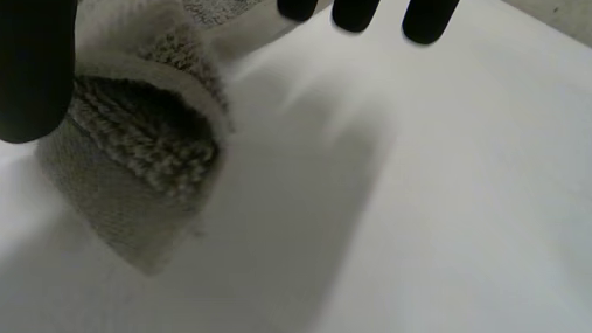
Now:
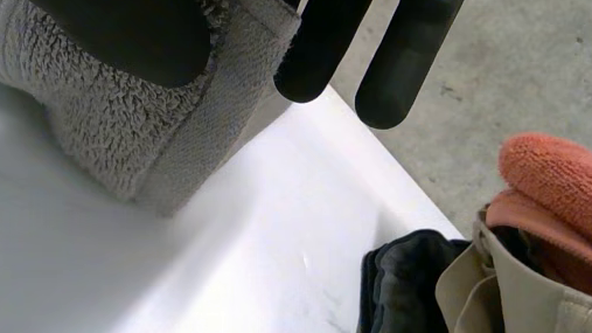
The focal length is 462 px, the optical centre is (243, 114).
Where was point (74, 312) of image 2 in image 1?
[356, 256]
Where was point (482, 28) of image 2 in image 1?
out of view
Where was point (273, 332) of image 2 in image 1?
[551, 244]
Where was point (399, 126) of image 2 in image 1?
[578, 5]
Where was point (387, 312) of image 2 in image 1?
out of view
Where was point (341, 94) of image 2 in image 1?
out of view
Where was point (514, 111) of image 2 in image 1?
out of view
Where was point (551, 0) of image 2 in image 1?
out of view
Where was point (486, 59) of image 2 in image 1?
out of view
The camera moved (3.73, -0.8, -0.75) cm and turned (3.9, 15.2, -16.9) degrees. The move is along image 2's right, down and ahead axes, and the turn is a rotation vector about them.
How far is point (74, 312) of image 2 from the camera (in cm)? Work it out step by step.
Match in image 1: (356, 256)
Lens distortion: small
With the camera's turn undone = (356, 256) rotated by (-3.9, -15.2, 16.9) degrees = (183, 297)
Parallax in x = 183 - 74 = 109 px
Pixels from centre = 183 - 243 = -60 px
Depth = (focal length * move right - pixels from centre * move ahead) / parallax = (462 * 3.73 - (-60) * (-0.75)) / 109 = (1723.26 - 45) / 109 = 1678.26 / 109 = 15.4 cm
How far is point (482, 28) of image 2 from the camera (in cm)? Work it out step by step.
Match in image 1: out of view, so can't triangulate
Depth by eye ~ 54.1 cm
